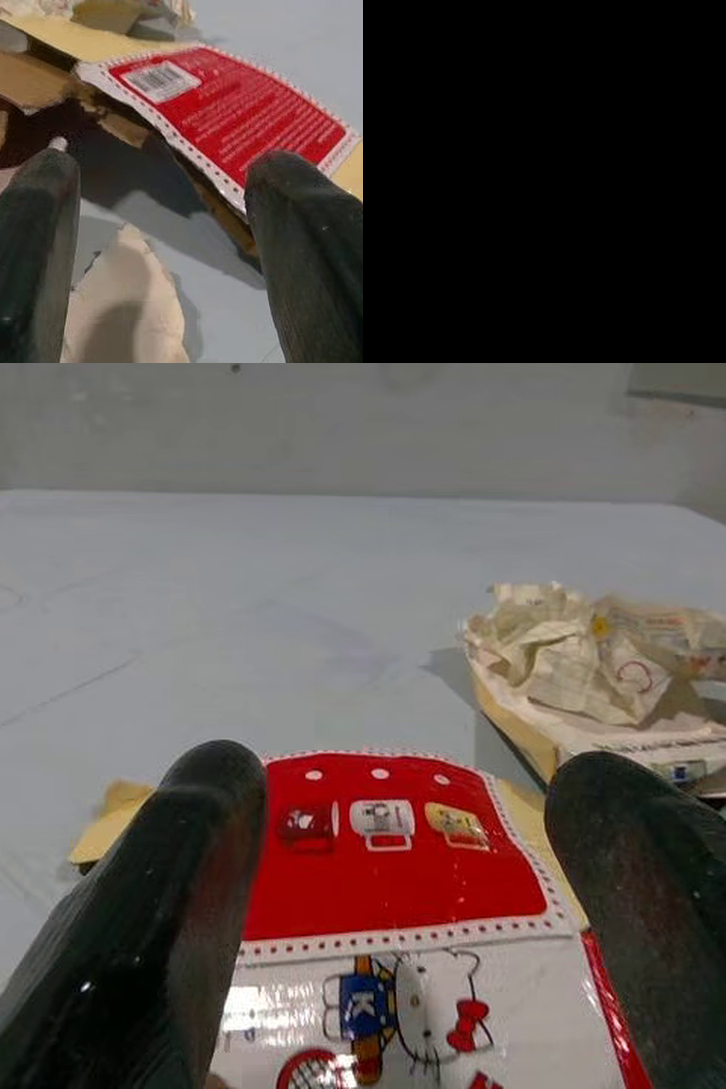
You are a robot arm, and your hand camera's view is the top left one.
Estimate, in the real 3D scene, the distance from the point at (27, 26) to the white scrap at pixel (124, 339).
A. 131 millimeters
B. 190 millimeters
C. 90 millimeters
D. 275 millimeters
A.
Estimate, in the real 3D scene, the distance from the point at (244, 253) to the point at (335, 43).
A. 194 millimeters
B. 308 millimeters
A.
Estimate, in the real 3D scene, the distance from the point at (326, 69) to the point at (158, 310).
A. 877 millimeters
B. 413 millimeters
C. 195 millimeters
C.
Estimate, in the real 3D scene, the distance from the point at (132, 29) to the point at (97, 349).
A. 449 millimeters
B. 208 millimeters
B.
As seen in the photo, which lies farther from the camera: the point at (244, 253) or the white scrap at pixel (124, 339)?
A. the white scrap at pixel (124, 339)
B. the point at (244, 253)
B.
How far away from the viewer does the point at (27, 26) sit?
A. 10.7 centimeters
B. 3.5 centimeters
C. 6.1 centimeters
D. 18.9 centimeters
D.
